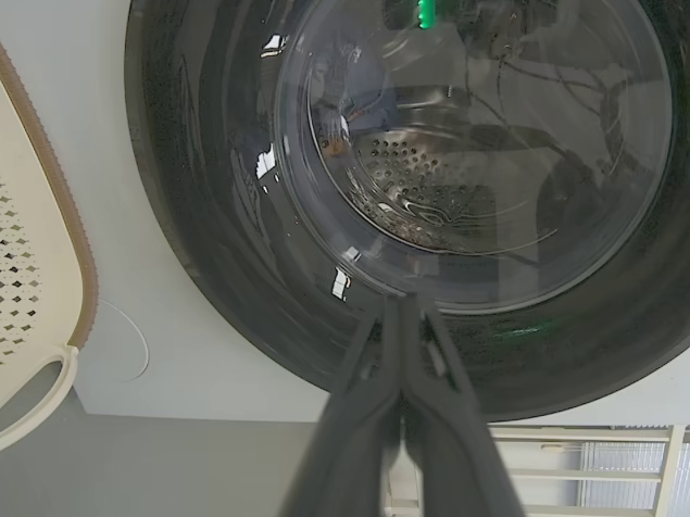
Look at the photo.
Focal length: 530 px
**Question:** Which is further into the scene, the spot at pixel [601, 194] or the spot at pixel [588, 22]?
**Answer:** spot at pixel [601, 194]

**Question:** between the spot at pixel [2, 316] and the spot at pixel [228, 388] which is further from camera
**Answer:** spot at pixel [228, 388]

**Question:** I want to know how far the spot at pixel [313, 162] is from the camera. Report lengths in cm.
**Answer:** 42.9

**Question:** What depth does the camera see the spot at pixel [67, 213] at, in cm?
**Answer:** 45.1

